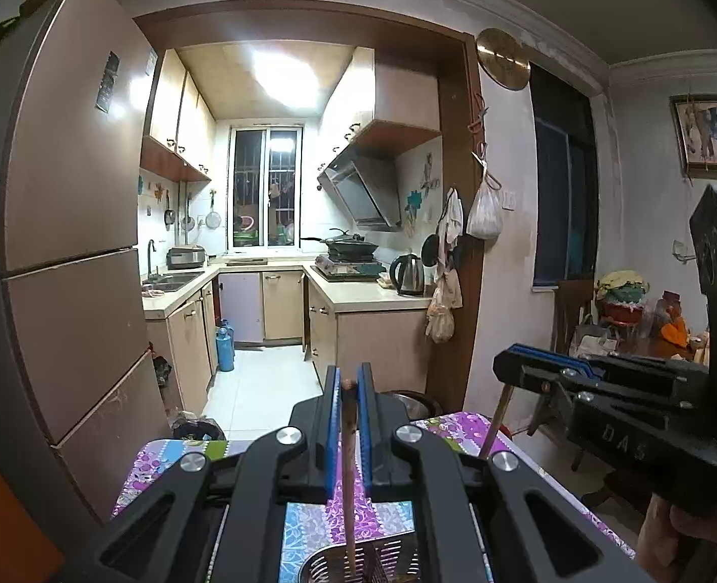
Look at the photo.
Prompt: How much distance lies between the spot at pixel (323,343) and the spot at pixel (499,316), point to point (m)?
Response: 1.02 m.

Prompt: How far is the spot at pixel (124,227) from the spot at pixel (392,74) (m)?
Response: 1.36 m.

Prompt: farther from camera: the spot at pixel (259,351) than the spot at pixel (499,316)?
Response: Yes.

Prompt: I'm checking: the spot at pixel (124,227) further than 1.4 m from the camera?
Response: No.

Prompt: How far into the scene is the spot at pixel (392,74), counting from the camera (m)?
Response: 1.26 m.

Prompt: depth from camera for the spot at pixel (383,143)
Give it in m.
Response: 1.71 m.

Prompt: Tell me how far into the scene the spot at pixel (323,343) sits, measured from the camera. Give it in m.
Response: 1.84 m.

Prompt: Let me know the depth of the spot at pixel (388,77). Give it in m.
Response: 1.26 m.

